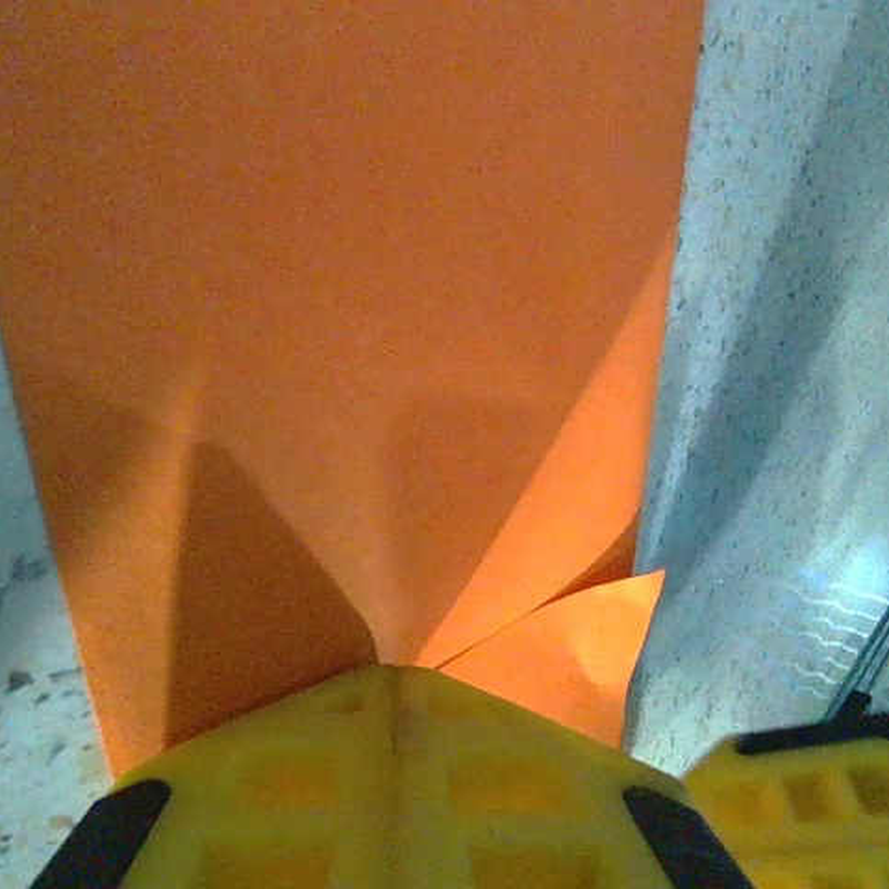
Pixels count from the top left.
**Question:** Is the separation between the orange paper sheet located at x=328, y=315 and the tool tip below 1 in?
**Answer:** No.

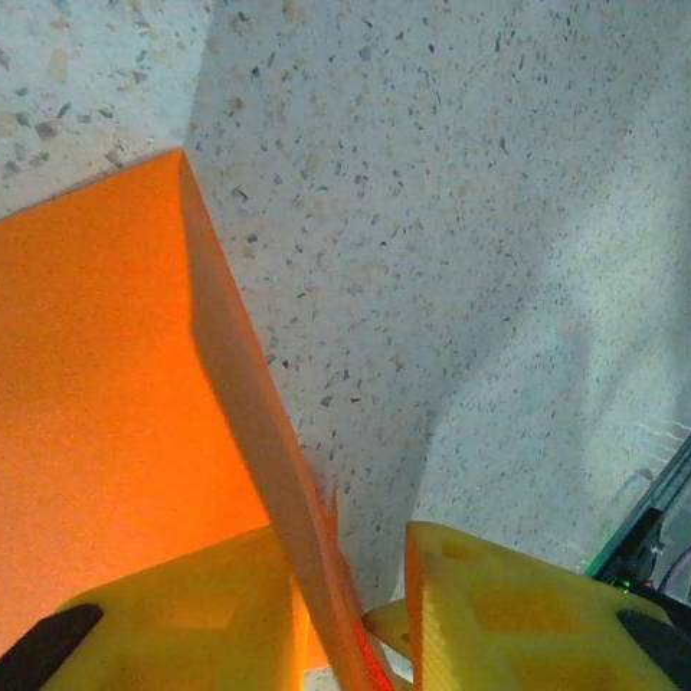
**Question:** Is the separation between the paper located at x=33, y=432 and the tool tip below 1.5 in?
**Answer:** No.

